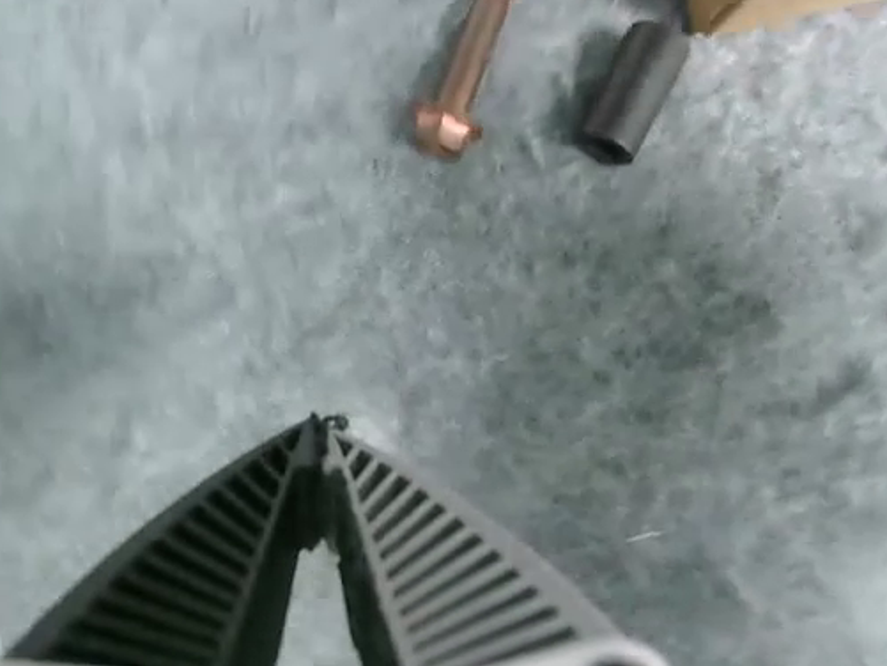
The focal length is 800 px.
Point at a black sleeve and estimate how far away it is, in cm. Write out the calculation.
Location: (629, 91)
Edges: (608, 77), (662, 104)
Span in the image = √((662 − 608)² + (104 − 77)²) = 60 px
Actual span ≈ 1.5 cm
Distance from the camera = focal length × actual span ÷ span in the image = 800 × 1.5 ÷ 60 = 20.0 cm
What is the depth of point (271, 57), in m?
0.224
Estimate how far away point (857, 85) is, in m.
0.215
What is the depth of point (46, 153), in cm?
22.6
